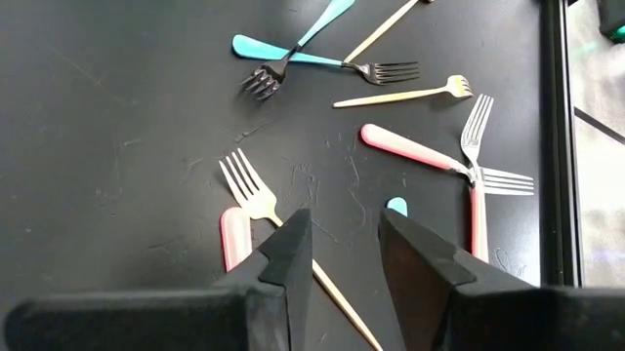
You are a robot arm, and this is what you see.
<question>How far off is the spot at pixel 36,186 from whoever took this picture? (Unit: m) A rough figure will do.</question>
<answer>Approx. 0.18 m</answer>
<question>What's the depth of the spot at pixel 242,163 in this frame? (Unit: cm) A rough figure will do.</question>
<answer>Approx. 23 cm</answer>
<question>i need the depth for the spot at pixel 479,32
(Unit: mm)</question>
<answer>Approx. 394 mm</answer>
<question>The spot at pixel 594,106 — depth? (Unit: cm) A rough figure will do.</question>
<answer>Approx. 223 cm</answer>
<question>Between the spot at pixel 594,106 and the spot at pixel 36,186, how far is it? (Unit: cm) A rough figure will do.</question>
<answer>Approx. 301 cm</answer>
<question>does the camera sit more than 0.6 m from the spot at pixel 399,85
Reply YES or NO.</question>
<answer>NO</answer>
